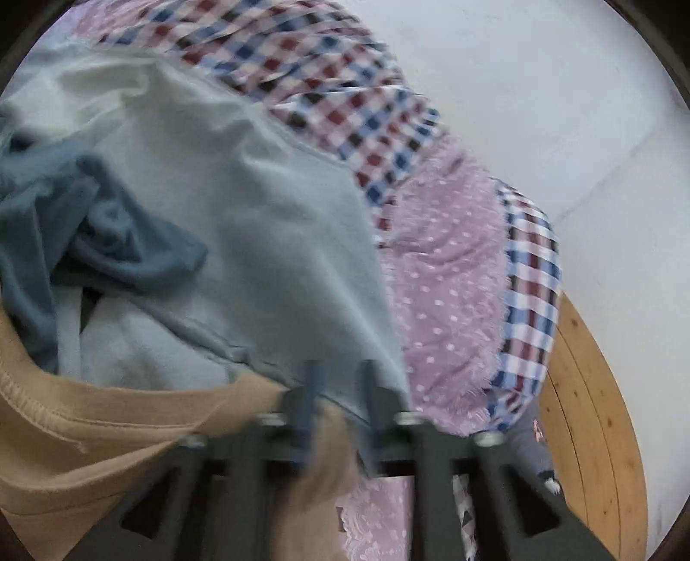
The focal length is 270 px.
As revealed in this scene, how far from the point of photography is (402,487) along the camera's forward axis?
24.4cm

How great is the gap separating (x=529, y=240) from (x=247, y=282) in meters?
0.42

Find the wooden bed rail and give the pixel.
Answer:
[582, 410]

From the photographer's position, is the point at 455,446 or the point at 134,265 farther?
the point at 134,265

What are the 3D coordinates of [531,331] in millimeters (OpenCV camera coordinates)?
(281, 47, 314)

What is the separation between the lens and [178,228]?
17.5 cm

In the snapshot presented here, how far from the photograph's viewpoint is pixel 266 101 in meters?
0.27

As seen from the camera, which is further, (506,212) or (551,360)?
(551,360)

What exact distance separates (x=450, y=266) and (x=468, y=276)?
0.03m

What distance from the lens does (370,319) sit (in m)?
0.21

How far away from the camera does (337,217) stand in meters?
0.22

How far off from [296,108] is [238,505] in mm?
369

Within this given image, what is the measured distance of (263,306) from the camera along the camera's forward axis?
0.19 m

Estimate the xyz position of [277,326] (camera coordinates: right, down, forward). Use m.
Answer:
(-0.046, 0.020, 0.191)

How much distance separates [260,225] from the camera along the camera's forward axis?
0.19 m

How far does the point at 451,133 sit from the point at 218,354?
613mm

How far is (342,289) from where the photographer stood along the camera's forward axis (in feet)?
0.66

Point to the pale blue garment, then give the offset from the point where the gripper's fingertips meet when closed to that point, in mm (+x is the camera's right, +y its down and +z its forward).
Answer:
(242, 225), offset (-79, -95, 65)

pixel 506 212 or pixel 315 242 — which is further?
pixel 506 212
